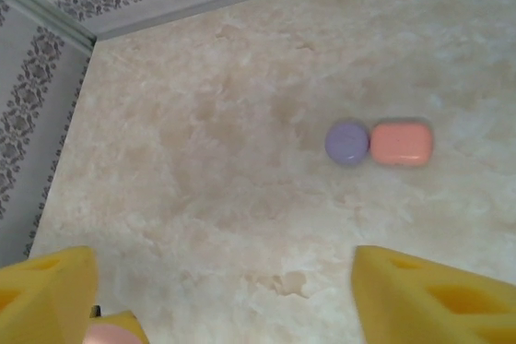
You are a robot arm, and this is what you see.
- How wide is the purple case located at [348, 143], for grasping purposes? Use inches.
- 1.9in
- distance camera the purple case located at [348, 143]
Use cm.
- 40.8cm
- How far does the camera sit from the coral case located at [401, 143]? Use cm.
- 37.7cm
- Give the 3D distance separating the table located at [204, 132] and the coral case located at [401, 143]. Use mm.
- 279mm
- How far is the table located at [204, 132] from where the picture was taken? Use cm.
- 55.5cm
